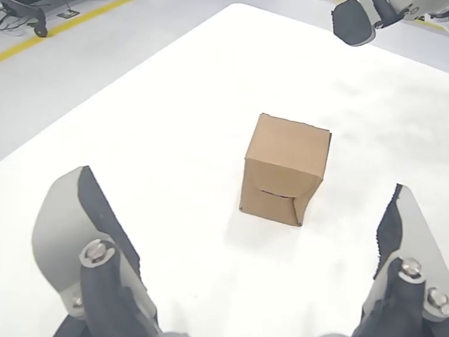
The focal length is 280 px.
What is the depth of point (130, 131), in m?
0.38
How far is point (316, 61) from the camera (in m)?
0.58
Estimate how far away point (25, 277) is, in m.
0.25
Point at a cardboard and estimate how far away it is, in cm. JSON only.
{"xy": [288, 153], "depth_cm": 27.1}
